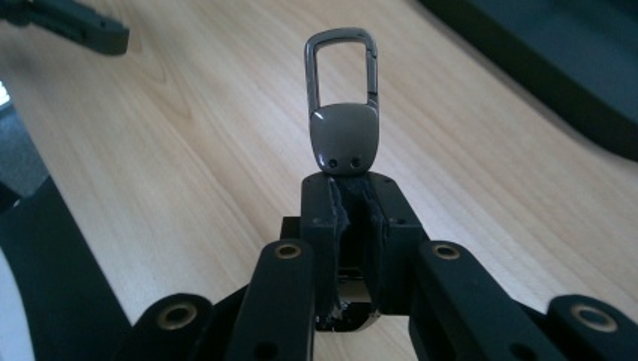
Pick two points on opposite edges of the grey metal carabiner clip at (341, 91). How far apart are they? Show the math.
Real span ≈ 4.1 cm
Opposite edges: (340, 29), (344, 175)
Span in pixels = √((344 - 340)² + (175 - 29)²) = 146 px
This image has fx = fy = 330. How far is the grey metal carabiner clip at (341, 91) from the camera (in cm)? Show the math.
Distance = focal length × real span / span in pixels = 330 × 4.1 / 146 = 9.3 cm
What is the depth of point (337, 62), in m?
0.249
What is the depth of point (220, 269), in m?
0.199
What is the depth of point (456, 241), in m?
0.201
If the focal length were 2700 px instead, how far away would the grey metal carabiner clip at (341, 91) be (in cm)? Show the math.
Distance = focal length × real span / span in pixels = 2700 × 4.1 / 146 = 75.8 cm
